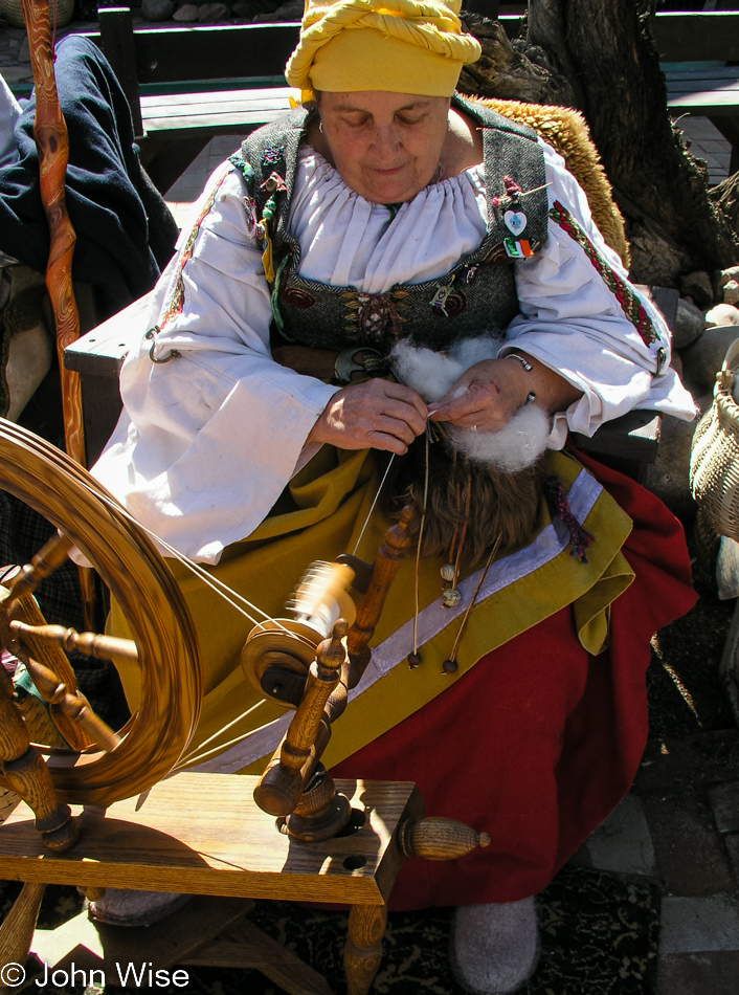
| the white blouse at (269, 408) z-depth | 153 cm. |
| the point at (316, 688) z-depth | 122 cm. |
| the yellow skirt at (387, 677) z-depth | 155 cm. |
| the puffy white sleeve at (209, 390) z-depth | 156 cm. |
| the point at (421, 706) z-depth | 154 cm. |
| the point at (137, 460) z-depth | 160 cm. |
